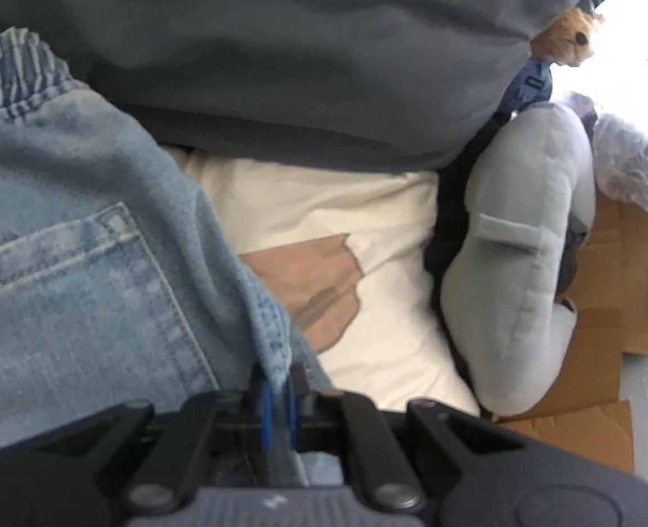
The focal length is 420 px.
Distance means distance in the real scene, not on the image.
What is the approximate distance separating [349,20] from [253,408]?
0.178m

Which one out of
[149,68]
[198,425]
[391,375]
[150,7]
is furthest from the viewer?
[391,375]

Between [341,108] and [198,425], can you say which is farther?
[341,108]

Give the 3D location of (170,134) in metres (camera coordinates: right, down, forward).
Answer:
(-0.086, -0.074, 0.219)

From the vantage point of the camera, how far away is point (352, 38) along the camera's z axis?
187 millimetres

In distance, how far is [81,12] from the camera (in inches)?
5.22

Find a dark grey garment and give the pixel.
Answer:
(251, 0)

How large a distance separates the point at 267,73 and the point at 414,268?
0.615 feet

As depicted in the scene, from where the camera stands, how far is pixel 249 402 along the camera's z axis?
109 millimetres

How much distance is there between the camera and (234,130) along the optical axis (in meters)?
0.225

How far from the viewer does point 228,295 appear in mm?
143

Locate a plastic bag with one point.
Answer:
(646, 175)

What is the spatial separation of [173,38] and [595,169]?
0.433 meters

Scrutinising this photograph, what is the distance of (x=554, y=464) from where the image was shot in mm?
65

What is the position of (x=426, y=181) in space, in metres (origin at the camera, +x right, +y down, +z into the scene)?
(0.083, -0.066, 0.324)

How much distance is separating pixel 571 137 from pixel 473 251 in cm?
13.0

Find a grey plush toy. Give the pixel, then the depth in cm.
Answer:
(522, 260), 26.2 cm

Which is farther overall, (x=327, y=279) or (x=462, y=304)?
(x=462, y=304)

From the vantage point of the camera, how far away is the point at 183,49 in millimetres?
170

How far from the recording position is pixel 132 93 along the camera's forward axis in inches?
7.28
